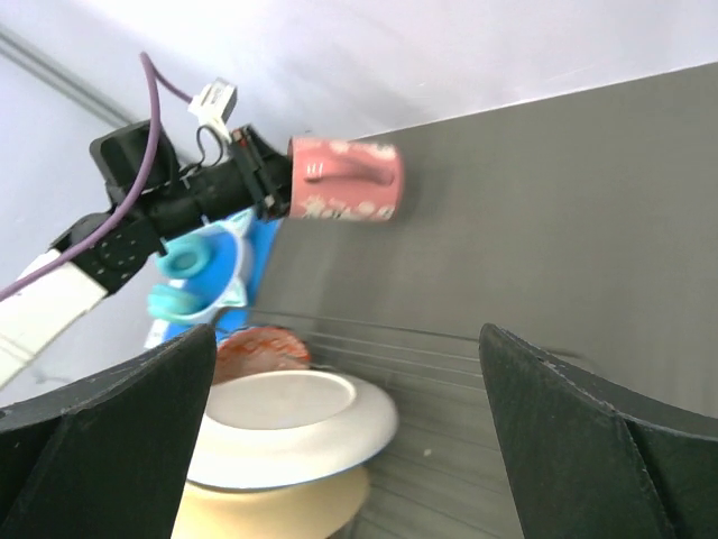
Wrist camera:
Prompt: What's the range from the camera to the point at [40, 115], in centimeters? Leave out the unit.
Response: 71.7

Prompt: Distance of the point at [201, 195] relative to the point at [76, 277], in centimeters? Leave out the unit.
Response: 13.9

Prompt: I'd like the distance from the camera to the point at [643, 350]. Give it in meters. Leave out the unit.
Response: 0.338

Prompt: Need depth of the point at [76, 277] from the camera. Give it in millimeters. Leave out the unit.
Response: 403

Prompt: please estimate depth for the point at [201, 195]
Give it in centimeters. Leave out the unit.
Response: 45.3

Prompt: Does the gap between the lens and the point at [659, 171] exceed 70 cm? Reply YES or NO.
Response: NO.

